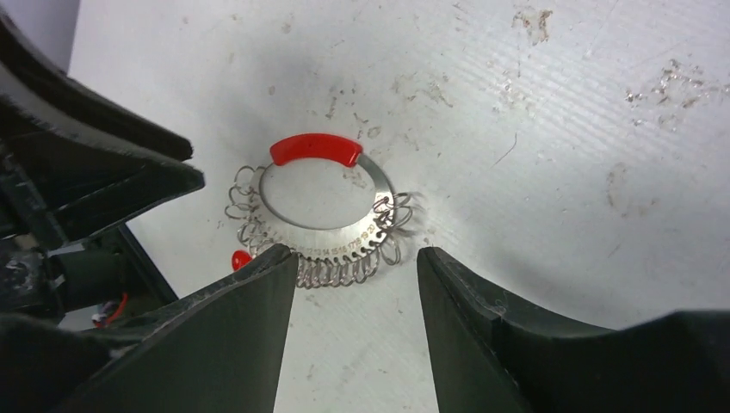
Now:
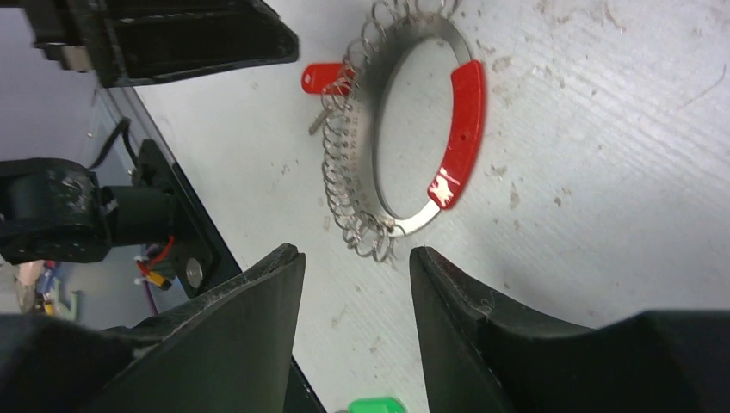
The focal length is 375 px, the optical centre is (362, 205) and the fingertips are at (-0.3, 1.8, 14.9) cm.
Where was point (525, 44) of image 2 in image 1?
[388, 117]
